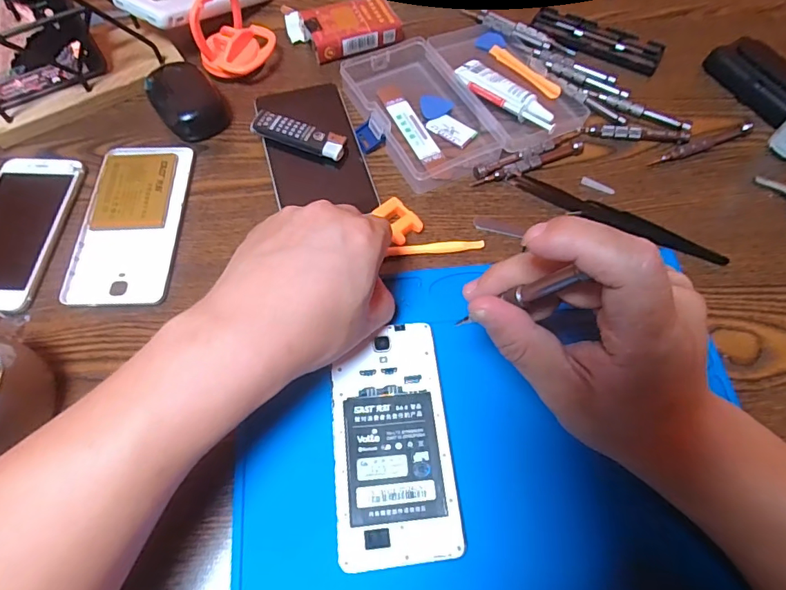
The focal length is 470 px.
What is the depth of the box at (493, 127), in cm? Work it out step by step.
Opposite edges: (405, 180), (580, 104)
Physical size parallel to the image plane ≈ 17.1 cm
Size in the image = √((580 − 405)² + (180 − 104)²) = 191 px
Depth = focal length × physical size / size in the image = 470 × 17.1 / 191 = 42.1 cm
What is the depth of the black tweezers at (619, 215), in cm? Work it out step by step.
Opposite edges: (510, 179), (729, 260)
Physical size parallel to the image plane ≈ 18.1 cm
Size in the image = √((729 − 510)² + (260 − 179)²) = 233 px
Depth = focal length × physical size / size in the image = 470 × 18.1 / 233 = 36.5 cm
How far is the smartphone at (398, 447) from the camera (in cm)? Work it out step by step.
Opposite edges: (388, 325), (422, 564)
Physical size parallel to the image plane ≈ 14.8 cm
Size in the image = √((422 − 388)² + (564 − 325)²) = 241 px
Depth = focal length × physical size / size in the image = 470 × 14.8 / 241 = 28.9 cm
